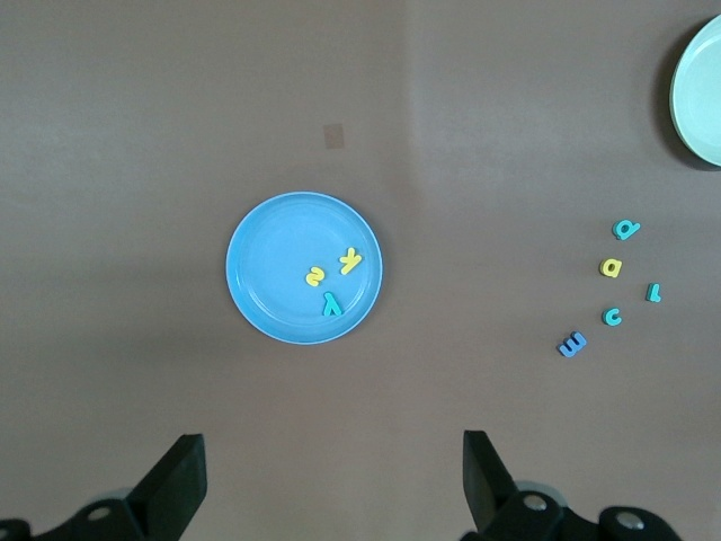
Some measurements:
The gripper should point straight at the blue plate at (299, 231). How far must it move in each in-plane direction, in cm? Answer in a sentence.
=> Correction is 7.5 centimeters to the left and 8.3 centimeters up.
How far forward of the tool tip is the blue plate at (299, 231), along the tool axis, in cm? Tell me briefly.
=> Around 41.2 centimeters to go.
